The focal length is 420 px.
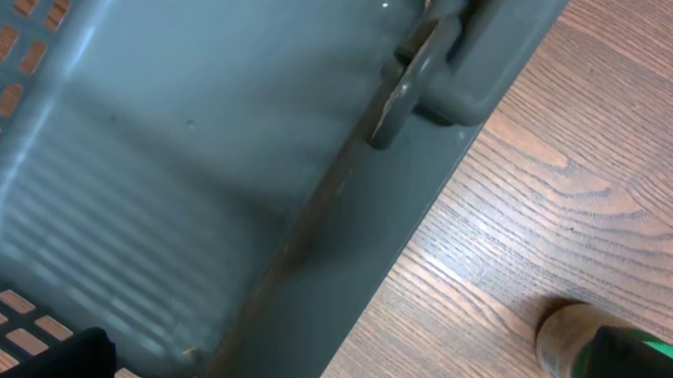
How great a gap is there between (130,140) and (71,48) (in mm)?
81

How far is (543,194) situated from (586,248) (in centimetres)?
5.3

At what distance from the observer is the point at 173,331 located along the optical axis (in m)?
0.323

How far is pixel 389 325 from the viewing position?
0.335 metres

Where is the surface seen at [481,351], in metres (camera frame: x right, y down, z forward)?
(0.116, 0.130, 0.328)

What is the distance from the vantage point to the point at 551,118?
1.062 feet

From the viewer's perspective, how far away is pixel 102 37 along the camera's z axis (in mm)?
322

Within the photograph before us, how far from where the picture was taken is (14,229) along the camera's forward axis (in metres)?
0.329

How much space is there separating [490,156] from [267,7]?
204 millimetres

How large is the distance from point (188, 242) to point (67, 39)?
0.578 feet

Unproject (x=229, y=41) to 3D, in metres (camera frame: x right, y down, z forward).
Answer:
(-0.079, -0.110, 0.315)

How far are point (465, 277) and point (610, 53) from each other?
0.204 meters

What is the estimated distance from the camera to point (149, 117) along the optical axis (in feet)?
1.054

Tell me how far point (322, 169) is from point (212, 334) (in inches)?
6.09

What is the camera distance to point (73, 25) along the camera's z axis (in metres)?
0.313

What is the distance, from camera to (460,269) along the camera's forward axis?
0.329 m

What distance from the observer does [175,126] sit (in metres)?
0.320

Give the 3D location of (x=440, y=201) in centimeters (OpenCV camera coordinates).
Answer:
(8.3, 1.0, 33.1)
